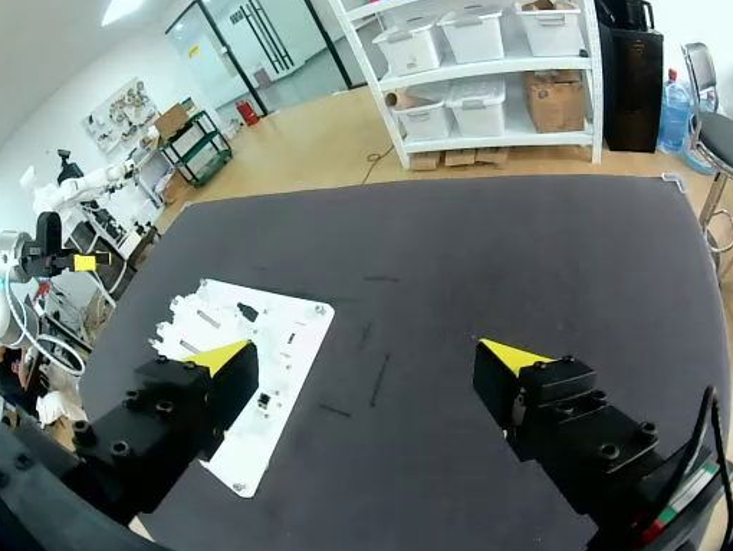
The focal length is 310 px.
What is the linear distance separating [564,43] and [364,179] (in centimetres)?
128.9

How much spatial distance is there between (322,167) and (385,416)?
1935 mm

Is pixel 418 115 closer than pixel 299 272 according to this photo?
No

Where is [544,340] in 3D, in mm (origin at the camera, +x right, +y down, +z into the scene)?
(163, 65, 245)

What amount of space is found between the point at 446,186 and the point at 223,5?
3.738 metres

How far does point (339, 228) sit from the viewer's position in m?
0.456

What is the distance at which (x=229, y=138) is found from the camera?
3.393 meters

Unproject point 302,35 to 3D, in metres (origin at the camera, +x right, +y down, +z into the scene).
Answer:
(-0.702, -2.447, 2.371)

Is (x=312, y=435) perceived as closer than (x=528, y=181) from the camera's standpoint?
Yes

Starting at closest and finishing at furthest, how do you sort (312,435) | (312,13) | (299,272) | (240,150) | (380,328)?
1. (312,435)
2. (380,328)
3. (299,272)
4. (312,13)
5. (240,150)

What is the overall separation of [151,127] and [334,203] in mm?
3793

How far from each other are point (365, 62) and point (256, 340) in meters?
1.359

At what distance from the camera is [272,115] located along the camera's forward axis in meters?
3.359

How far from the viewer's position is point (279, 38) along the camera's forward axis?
2.431 metres

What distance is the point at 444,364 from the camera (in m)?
0.276

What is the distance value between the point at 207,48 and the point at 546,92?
3.796 meters

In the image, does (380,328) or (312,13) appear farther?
(312,13)

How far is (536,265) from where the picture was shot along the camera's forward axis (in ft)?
0.954

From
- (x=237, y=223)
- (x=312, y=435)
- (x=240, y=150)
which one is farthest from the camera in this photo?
(x=240, y=150)

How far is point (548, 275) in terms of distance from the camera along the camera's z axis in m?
0.278

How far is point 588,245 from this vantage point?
0.890 feet

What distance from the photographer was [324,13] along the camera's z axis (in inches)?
83.80

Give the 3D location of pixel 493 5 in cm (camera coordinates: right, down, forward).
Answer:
(61.0, -128.3, 92.7)
